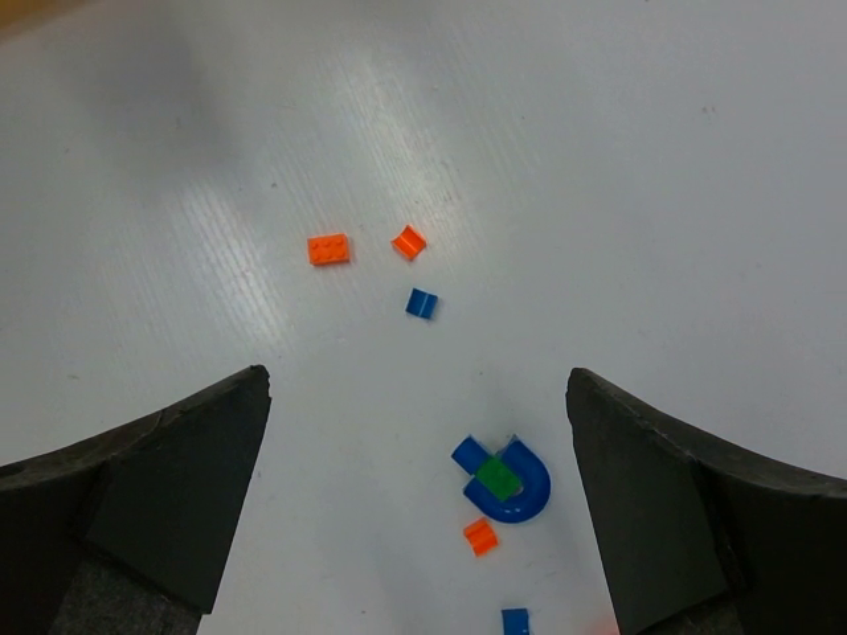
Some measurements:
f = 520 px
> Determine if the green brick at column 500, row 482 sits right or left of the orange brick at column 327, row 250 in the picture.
Right
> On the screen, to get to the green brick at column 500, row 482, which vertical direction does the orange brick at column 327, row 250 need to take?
Down
